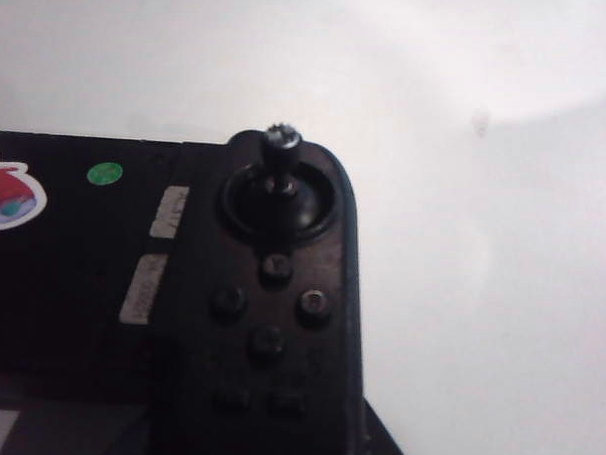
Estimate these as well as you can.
Q: What's the z-distance of the spot at pixel column 503, row 183 from the camera?
[A] 17.6 centimetres
[B] 30.0 centimetres
A: A
Q: How far is the spot at pixel column 452, row 411 from me, looking through this camera?
[A] 7.2 centimetres
[B] 4.0 centimetres
[C] 2.3 centimetres
[D] 12.8 centimetres
A: D
Q: Tell me: the spot at pixel column 424, row 283 or the spot at pixel column 374, row 107, which is nearer the camera?
[A] the spot at pixel column 424, row 283
[B] the spot at pixel column 374, row 107
A: A
